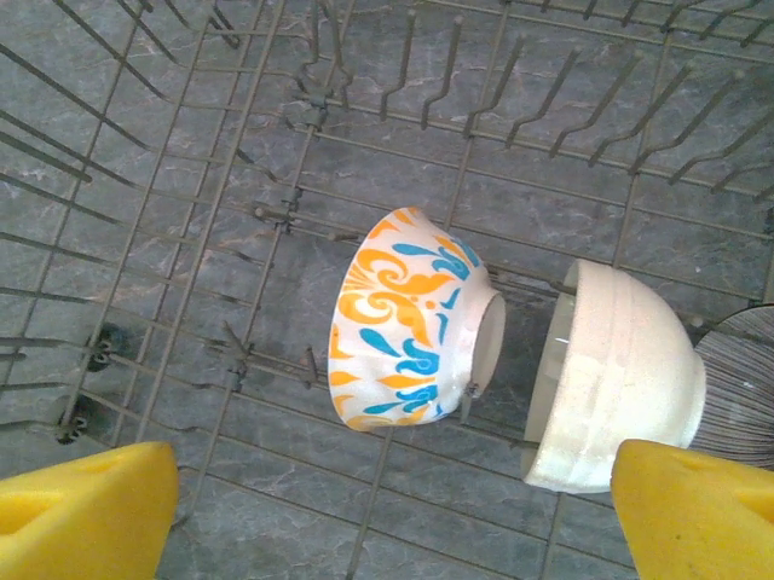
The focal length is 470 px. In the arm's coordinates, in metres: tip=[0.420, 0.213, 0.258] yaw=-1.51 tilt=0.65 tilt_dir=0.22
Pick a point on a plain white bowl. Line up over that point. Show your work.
Plain white bowl: pixel (617, 381)
Spot straight below the gripper: (426, 413)
Offset right in the image ≈ 0.076 m
Offset up in the image ≈ 0.014 m
Image right, in the arm's axes = (cos(yaw), sin(yaw)) = (cos(-1.51), sin(-1.51)) = (0.061, -0.998)
Image up, in the arm's axes = (-sin(yaw), cos(yaw)) = (0.998, 0.061)
Move = offset right * image right + offset up * image up = 0.076 * (0.061, -0.998) + 0.014 * (0.998, 0.061) = (0.019, -0.075) m
New position = tip + move = (0.420, 0.213) + (0.019, -0.075) = (0.439, 0.138) m
Length of the move = sqrt(0.019^2 + (-0.075)^2) = 0.077 m
Lined up to begin with (within 0.02 m)? 0.077 >= 0.02, so no
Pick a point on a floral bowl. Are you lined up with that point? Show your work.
Floral bowl: pixel (405, 320)
Spot straight below the gripper: (426, 413)
Offset right in the image ≈ -0.008 m
Offset up in the image ≈ 0.041 m
Image right, in the arm's axes = (cos(yaw), sin(yaw)) = (cos(-1.51), sin(-1.51)) = (0.061, -0.998)
Image up, in the arm's axes = (-sin(yaw), cos(yaw)) = (0.998, 0.061)
Move = offset right * image right + offset up * image up = -0.008 * (0.061, -0.998) + 0.041 * (0.998, 0.061) = (0.040, 0.010) m
New position = tip + move = (0.420, 0.213) + (0.040, 0.010) = (0.460, 0.223) m
Length of the move = sqrt(0.040^2 + 0.010^2) = 0.041 m
Lined up (within 0.02 m)? 0.041 >= 0.02, so no
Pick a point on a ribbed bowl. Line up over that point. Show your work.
Ribbed bowl: pixel (740, 387)
Spot straight below the gripper: (426, 413)
Offset right in the image ≈ 0.173 m
Offset up in the image ≈ 0.010 m
Image right, in the arm's axes = (cos(yaw), sin(yaw)) = (cos(-1.51), sin(-1.51)) = (0.061, -0.998)
Image up, in the arm's axes = (-sin(yaw), cos(yaw)) = (0.998, 0.061)
Move = offset right * image right + offset up * image up = 0.173 * (0.061, -0.998) + 0.010 * (0.998, 0.061) = (0.021, -0.172) m
New position = tip + move = (0.420, 0.213) + (0.021, -0.172) = (0.441, 0.041) m
Length of the move = sqrt(0.021^2 + (-0.172)^2) = 0.173 m
Lined up to begin with (within 0.02 m)? 0.173 >= 0.02, so no
